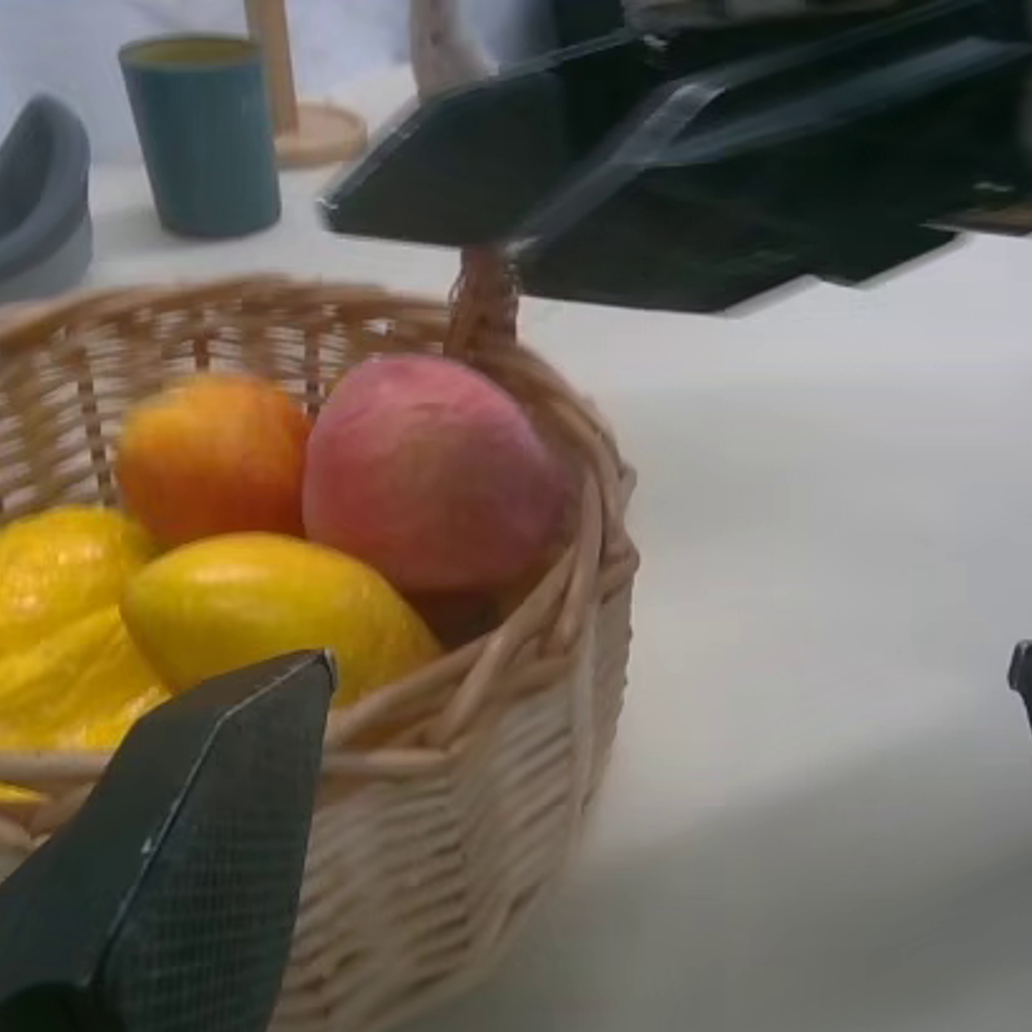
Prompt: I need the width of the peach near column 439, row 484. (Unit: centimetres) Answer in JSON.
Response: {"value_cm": 6.2}

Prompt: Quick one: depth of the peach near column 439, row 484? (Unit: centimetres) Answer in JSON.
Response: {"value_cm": 21.8}

